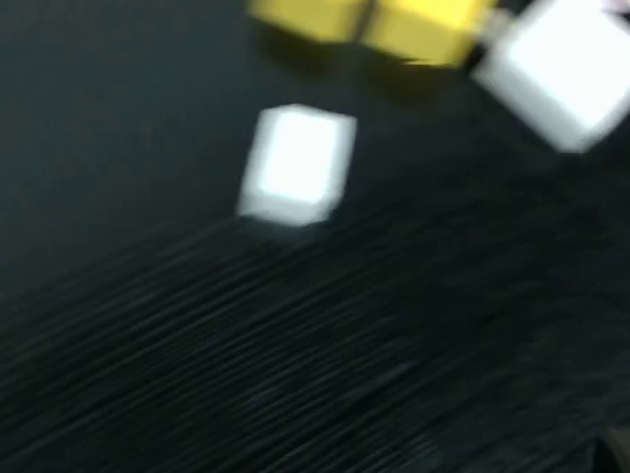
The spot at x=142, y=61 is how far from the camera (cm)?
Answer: Estimated at 33.7cm.
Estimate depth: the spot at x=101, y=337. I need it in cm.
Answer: Somewhere near 30.7cm.
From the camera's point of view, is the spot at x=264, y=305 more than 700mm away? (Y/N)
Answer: N
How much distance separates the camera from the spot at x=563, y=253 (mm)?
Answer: Looks like 331mm.
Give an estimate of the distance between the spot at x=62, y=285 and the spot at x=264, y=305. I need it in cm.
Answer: Approximately 7.4cm.
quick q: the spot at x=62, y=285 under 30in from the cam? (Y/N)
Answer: Y
